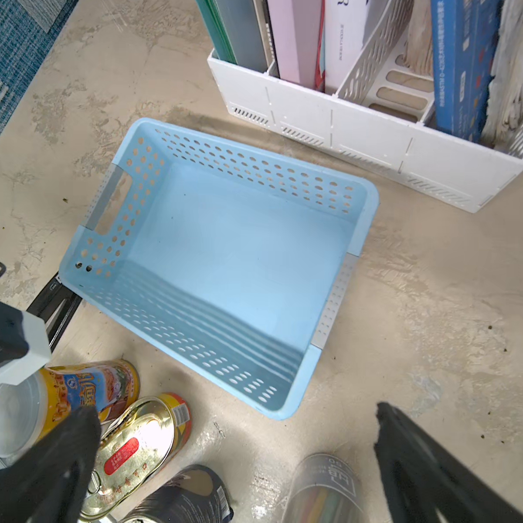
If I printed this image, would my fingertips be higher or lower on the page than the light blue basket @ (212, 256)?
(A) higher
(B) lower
B
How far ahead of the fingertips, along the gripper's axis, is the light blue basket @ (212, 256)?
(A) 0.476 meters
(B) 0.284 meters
B
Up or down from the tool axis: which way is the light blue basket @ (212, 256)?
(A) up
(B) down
B
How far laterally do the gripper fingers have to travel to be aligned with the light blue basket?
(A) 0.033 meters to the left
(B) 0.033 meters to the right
A
